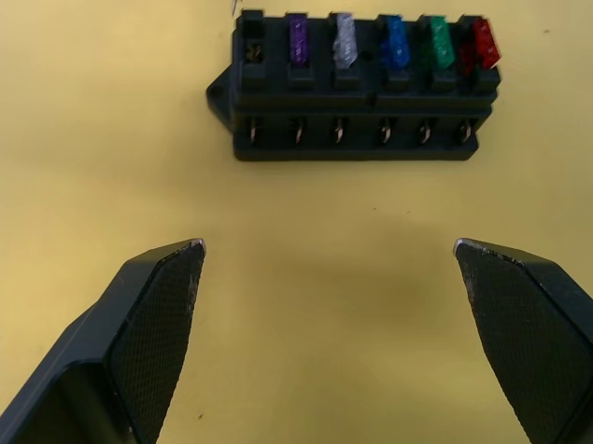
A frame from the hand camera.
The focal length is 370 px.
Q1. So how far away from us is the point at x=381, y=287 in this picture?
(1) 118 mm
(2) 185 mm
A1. (1) 118 mm

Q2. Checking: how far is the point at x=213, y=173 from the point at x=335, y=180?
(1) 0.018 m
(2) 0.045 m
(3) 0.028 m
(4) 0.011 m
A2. (2) 0.045 m

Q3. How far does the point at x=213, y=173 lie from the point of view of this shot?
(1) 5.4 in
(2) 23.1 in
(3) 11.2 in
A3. (1) 5.4 in

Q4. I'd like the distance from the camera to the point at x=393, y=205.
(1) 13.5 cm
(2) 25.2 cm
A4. (1) 13.5 cm

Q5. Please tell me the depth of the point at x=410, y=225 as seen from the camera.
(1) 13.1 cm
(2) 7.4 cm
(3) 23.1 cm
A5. (1) 13.1 cm

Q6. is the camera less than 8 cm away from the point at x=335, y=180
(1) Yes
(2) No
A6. (2) No

